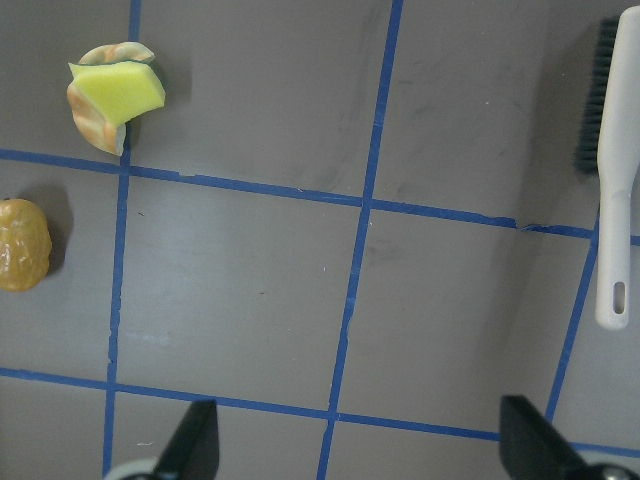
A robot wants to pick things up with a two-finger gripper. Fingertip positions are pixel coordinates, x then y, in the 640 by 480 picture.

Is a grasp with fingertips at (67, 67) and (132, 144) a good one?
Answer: Yes

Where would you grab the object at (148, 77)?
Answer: [[72, 59], [148, 125]]

